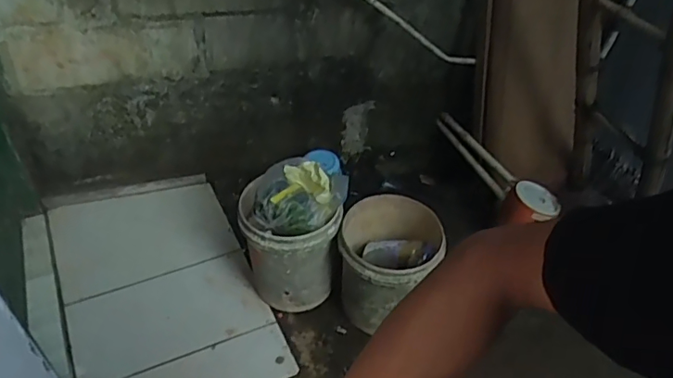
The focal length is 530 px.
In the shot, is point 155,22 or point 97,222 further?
point 97,222

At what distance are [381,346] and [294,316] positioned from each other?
152.8 centimetres

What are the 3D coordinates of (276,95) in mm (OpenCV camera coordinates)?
(-251, -391, 2219)

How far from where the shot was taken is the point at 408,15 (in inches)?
81.63

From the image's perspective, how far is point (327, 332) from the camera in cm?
184.6

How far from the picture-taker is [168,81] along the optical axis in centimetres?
200.1

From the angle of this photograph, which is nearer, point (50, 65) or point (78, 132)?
point (50, 65)

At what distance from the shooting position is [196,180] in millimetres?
2315

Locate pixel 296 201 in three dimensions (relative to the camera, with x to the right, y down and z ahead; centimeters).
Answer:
(-11.8, 3.7, 155.2)

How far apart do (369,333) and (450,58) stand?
3.846 ft

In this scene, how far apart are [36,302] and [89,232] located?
45.7 centimetres

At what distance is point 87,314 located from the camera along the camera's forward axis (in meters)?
1.788

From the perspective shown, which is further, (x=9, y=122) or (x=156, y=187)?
(x=156, y=187)

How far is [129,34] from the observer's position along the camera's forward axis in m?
1.841

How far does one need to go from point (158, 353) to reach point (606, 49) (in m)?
2.118

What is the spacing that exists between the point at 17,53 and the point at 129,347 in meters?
1.040

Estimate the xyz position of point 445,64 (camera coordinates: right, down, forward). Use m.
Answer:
(0.464, -0.531, 2.255)

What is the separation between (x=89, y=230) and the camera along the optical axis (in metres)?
2.211

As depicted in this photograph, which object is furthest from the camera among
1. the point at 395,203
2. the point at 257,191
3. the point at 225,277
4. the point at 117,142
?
the point at 117,142

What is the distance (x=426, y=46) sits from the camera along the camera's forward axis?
2178mm

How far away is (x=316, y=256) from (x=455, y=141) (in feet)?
3.658

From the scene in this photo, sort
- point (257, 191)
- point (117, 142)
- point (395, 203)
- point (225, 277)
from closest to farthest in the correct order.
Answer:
point (257, 191) → point (395, 203) → point (225, 277) → point (117, 142)

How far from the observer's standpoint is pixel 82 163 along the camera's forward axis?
2118 millimetres
